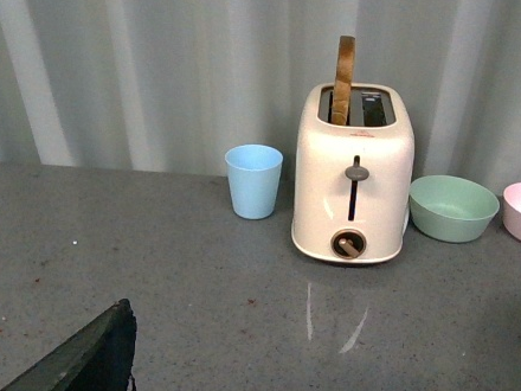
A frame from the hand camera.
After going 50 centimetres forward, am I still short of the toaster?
No.
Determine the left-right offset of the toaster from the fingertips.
Right 6.0 centimetres.
